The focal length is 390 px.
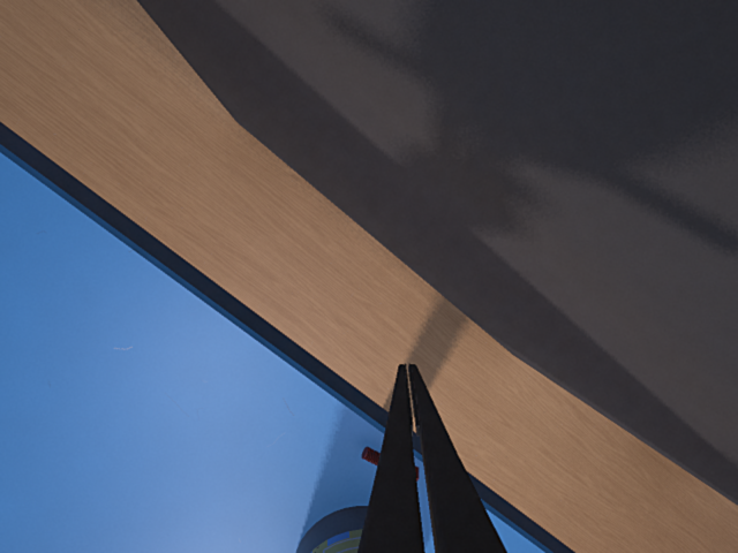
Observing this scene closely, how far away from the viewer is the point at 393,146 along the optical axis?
0.23 metres

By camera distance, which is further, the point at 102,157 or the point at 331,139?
the point at 102,157

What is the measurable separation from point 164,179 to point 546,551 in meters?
1.00

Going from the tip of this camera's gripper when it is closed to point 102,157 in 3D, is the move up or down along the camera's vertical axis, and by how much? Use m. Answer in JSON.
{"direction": "up", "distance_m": 0.317}

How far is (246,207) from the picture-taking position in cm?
95.5

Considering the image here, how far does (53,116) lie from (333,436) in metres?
1.08

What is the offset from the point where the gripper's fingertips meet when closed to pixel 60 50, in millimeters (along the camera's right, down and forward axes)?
(-706, -545, 704)

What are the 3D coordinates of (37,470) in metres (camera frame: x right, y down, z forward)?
(-0.143, 0.084, 0.167)

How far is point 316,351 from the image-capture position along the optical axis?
3.350 feet

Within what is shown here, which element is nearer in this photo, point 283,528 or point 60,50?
point 283,528

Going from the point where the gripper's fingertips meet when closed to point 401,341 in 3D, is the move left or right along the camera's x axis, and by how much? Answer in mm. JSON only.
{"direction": "right", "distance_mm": 73}

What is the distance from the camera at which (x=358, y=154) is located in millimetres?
312

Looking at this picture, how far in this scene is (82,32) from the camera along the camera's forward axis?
2.847 ft

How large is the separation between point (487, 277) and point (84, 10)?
1.07 m

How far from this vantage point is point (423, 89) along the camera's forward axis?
14.3cm

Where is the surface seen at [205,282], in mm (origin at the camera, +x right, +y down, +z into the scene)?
(-77, 3, 183)

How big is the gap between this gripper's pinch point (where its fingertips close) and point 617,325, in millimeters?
136

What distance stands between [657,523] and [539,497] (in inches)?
16.62

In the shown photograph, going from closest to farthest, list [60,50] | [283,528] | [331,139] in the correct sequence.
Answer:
[283,528] → [331,139] → [60,50]

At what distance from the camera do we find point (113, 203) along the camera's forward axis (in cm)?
91.9

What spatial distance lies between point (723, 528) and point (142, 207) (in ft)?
6.48

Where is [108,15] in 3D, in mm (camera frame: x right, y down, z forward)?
(-583, -586, 870)

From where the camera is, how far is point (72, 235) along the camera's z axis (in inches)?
6.19

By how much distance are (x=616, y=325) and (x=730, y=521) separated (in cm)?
164.0

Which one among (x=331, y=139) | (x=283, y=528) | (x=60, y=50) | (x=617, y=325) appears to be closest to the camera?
(x=283, y=528)

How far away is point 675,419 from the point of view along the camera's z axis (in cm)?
32.3
